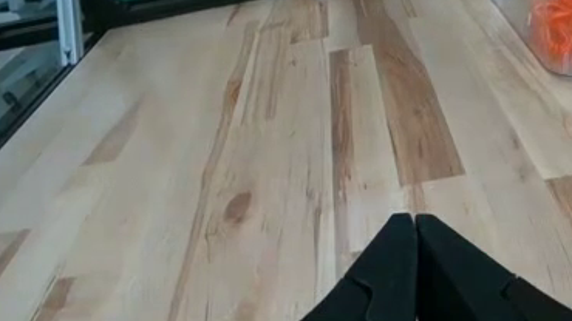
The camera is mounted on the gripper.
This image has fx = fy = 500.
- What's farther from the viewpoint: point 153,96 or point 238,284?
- Point 153,96, I'd say.
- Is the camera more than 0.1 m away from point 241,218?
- yes
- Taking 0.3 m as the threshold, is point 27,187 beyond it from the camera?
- yes
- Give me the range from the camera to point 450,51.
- Looks like 0.46 m.
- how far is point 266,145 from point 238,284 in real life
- They're about 0.14 m apart.
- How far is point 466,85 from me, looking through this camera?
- 0.40 m or so.
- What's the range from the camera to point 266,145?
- That's 0.41 m.
